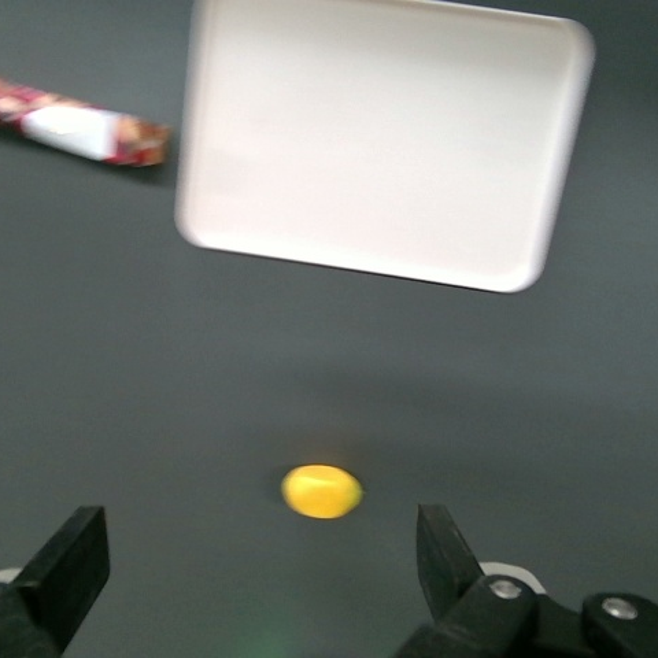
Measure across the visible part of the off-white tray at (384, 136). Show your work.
Real size ≈ 39.6 cm
Edges: (185, 106), (569, 161)
Apparent size = sqrt((569 - 185)^2 + (161 - 106)^2) = 388 px
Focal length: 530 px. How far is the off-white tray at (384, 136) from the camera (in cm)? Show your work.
Distance from the camera = focal length * real size / apparent size = 530 * 39.6 / 388 = 54.1 cm
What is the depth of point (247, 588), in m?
0.67
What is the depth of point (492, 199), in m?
0.55
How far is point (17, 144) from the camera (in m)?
0.57
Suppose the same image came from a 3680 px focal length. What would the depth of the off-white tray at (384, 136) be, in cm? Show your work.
Distance from the camera = focal length * real size / apparent size = 3680 * 39.6 / 388 = 375.6 cm
